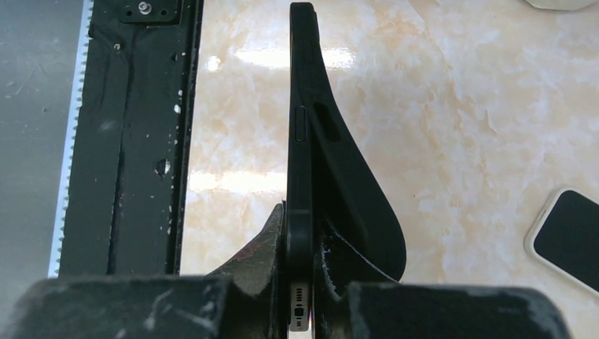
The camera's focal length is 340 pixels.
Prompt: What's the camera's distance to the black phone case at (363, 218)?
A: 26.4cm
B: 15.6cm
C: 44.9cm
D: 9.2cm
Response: D: 9.2cm

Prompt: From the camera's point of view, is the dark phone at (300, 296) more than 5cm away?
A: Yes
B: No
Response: A: Yes

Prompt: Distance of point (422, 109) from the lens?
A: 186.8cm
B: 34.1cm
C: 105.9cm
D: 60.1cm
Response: B: 34.1cm

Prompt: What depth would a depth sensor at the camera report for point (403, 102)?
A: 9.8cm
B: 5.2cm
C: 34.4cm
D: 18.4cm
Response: C: 34.4cm

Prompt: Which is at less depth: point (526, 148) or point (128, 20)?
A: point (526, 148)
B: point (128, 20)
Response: A: point (526, 148)

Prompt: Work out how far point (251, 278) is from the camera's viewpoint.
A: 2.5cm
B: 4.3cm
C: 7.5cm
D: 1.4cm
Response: C: 7.5cm

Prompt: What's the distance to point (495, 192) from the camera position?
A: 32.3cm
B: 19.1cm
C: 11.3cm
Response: A: 32.3cm

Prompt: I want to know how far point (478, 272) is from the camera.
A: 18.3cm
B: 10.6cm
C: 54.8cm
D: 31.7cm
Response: D: 31.7cm

